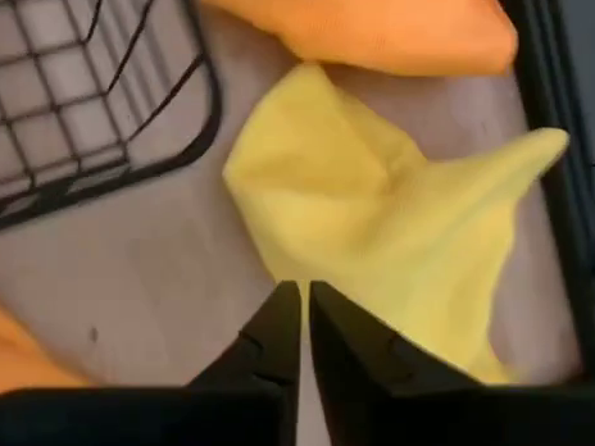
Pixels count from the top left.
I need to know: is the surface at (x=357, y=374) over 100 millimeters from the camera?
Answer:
no
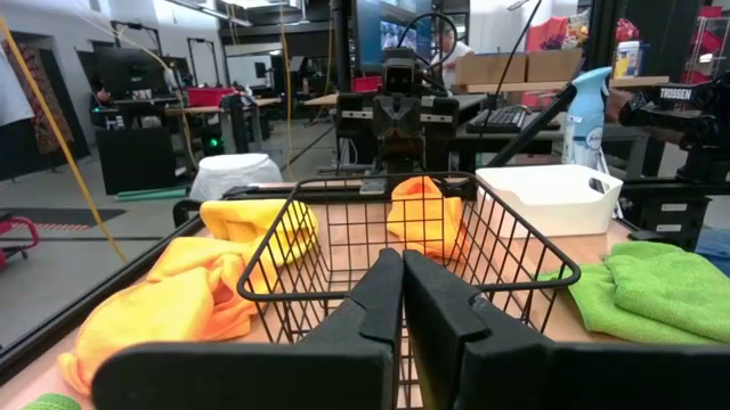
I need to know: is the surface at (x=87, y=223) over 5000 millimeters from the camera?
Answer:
no
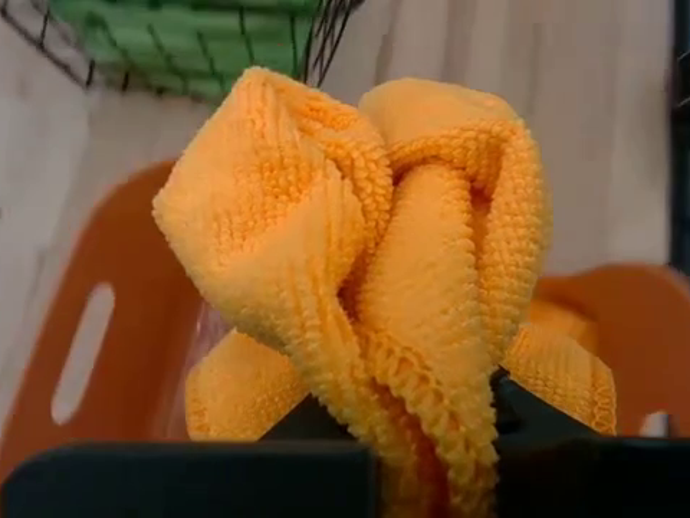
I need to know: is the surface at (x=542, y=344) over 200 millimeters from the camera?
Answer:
no
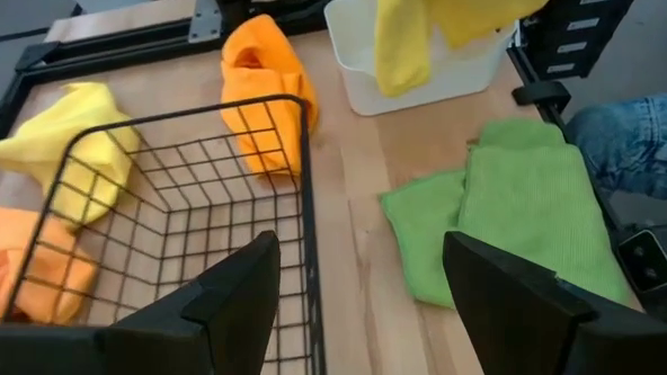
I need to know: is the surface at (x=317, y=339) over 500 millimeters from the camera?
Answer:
no
